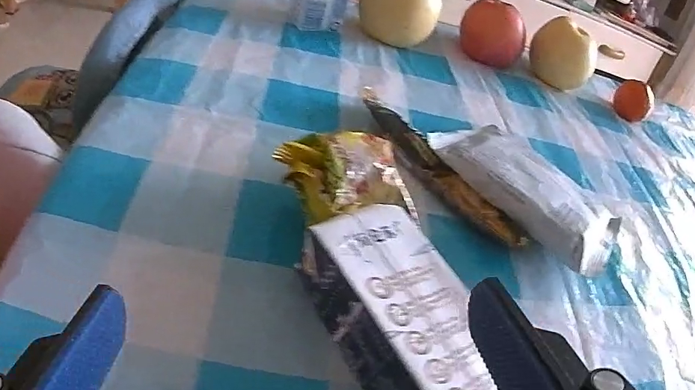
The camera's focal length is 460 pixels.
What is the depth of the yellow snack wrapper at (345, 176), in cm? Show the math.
Real size ~ 5.7 cm
Edge pixels: (286, 182), (397, 171)
Size in the image = sqrt((397 - 286)**2 + (182 - 171)**2) = 112 px
Distance = focal length * real size / size in the image = 460 * 5.7 / 112 = 23.4 cm
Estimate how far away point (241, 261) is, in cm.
22.1
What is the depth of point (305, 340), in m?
0.195
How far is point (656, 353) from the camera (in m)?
0.208
